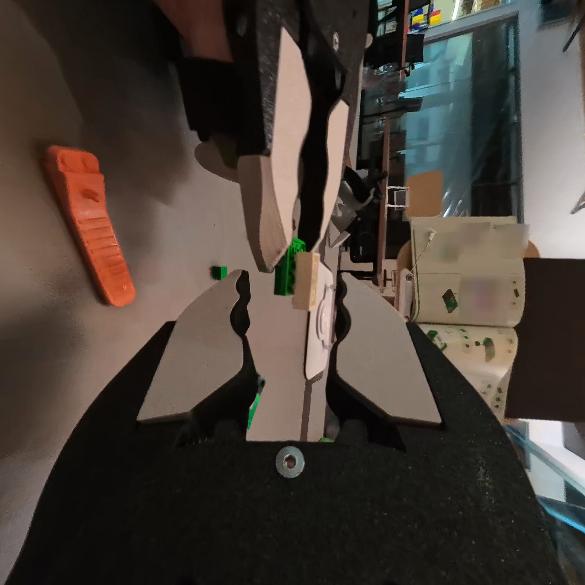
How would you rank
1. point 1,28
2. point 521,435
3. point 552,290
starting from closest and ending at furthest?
point 1,28, point 552,290, point 521,435

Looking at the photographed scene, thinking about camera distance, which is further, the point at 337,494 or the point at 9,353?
the point at 9,353

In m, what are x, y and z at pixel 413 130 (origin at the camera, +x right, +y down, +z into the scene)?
(2.064, -2.755, 4.183)

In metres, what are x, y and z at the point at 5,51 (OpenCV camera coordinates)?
(-0.106, -0.089, 0.091)

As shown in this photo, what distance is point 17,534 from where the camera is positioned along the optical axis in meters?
0.100

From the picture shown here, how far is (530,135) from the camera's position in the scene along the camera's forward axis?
3.392 m

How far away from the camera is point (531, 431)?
9.588 feet

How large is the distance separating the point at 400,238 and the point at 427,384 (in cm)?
288.7

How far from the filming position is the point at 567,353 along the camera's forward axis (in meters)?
0.419

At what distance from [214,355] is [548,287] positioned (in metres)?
0.571

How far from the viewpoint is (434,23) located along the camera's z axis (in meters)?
4.125

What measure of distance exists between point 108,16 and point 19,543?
24.2cm

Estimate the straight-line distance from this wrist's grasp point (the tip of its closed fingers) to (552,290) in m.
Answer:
0.517

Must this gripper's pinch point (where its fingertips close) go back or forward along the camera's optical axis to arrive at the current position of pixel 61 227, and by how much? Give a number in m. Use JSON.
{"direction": "back", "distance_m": 0.034}

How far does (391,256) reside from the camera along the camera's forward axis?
2.698 m

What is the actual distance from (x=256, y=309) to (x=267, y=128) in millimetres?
202

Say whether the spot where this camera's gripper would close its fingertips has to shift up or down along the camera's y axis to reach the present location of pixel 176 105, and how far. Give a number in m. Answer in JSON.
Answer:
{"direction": "up", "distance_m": 0.114}

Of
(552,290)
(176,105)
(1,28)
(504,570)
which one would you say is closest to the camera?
(504,570)

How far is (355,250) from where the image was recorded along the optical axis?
2.457 meters

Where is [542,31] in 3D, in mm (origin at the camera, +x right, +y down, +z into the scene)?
(3594, -3743, 3524)

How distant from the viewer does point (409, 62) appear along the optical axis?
278.5cm

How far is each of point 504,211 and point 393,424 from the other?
15.314 ft

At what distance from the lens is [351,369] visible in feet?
0.241

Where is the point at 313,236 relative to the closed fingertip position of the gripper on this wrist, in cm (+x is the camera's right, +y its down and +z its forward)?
(1.3, -2.5, 1.0)

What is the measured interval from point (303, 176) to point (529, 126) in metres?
5.146

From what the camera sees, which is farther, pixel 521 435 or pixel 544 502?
pixel 521 435

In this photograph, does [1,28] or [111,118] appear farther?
[111,118]
